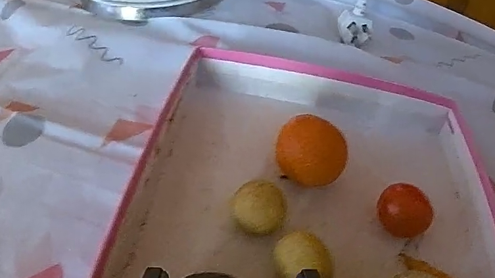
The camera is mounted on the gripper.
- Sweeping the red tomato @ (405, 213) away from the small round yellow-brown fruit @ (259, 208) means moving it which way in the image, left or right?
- Right
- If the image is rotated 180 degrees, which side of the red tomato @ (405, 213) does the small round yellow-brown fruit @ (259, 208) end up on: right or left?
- Right
